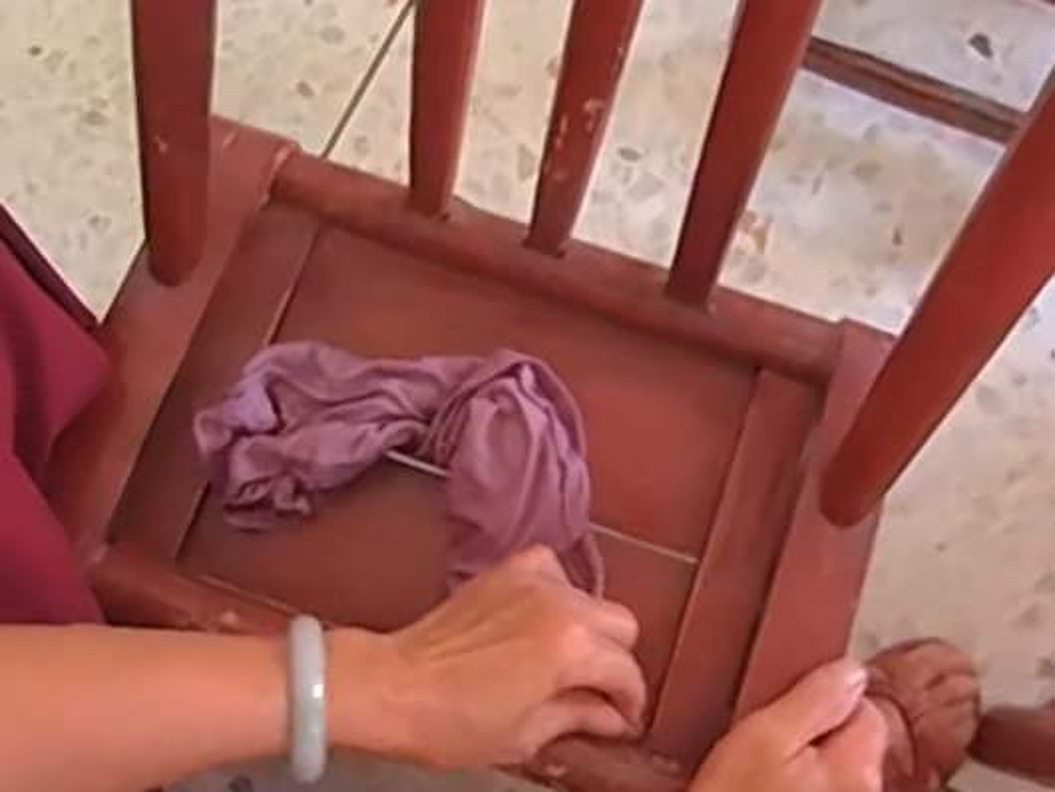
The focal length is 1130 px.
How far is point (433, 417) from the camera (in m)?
0.52
